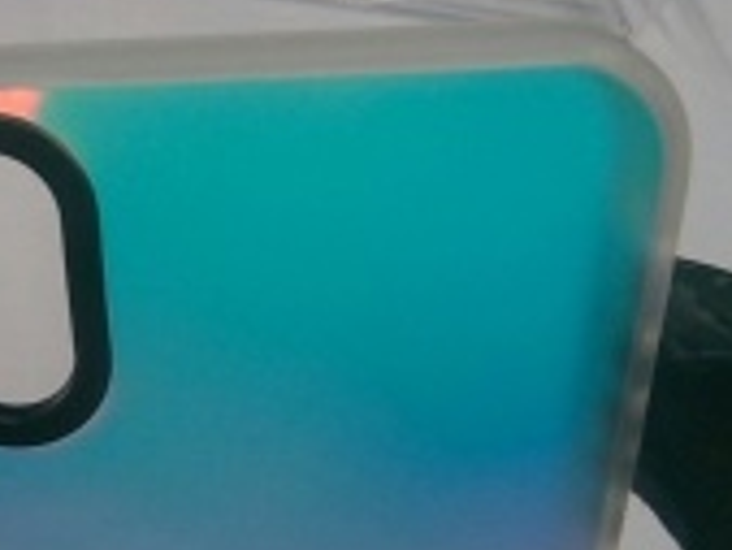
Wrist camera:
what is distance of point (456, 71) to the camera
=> 7.6 centimeters
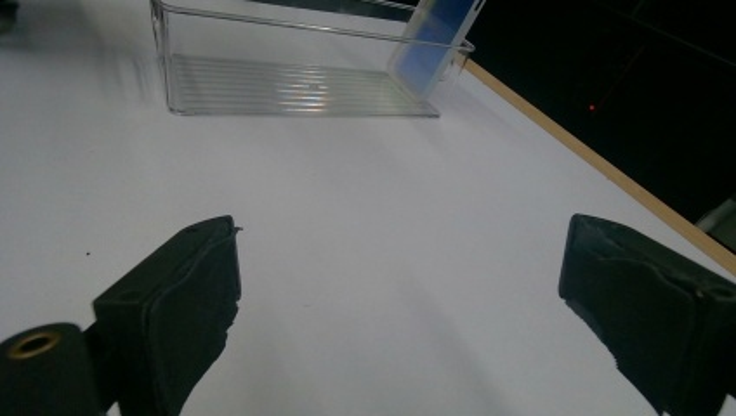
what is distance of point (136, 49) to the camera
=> 32.0 centimeters
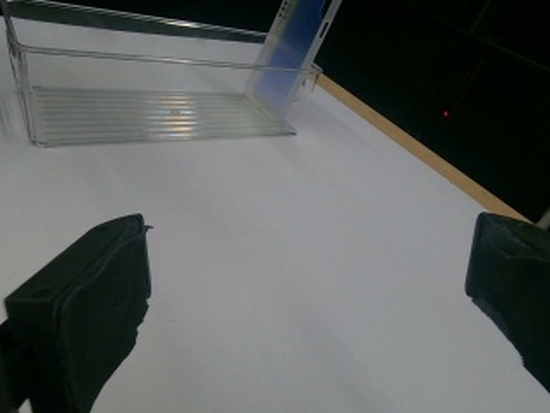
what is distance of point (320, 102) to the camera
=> 51.4 centimeters
